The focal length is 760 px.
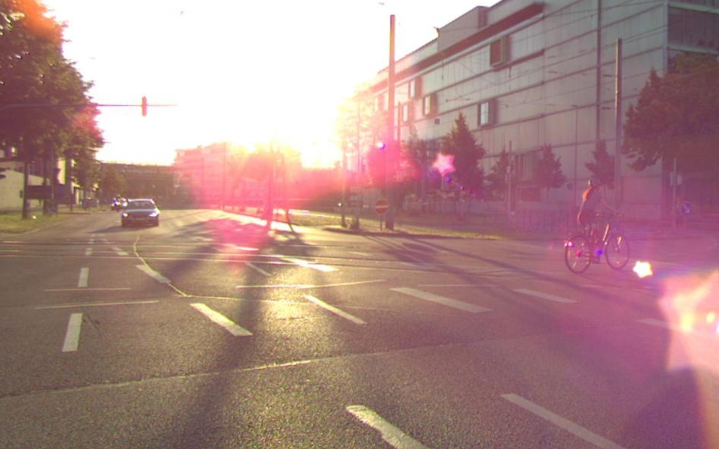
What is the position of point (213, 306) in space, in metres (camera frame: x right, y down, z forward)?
(-1.92, 1.08, 10.83)

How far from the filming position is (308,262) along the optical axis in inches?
659

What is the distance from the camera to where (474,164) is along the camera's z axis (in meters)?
48.4

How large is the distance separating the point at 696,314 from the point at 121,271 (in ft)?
36.4

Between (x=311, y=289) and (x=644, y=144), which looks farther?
(x=644, y=144)

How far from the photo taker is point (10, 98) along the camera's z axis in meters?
38.1

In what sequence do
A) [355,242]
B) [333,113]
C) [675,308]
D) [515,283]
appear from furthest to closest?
[333,113] → [355,242] → [515,283] → [675,308]

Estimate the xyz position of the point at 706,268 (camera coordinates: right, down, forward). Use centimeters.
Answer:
(717, 92, 1476)

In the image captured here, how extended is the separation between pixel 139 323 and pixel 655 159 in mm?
48483

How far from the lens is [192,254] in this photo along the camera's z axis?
1994cm

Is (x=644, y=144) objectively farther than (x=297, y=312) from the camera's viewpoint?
Yes

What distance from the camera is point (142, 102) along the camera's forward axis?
34.9 meters

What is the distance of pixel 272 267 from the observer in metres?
15.9

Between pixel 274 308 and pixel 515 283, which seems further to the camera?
pixel 515 283

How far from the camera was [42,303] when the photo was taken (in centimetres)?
1162

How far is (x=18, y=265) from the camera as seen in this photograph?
1750 centimetres

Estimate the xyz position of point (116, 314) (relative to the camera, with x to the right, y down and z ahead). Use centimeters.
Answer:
(-298, 109, 1019)

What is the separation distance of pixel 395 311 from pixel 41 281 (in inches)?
292

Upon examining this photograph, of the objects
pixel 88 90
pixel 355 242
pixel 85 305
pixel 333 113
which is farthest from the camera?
pixel 88 90

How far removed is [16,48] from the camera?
38.5 metres

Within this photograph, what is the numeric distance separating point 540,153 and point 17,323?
6436 cm

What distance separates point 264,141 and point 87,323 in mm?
46456

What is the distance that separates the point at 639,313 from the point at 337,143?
974 inches
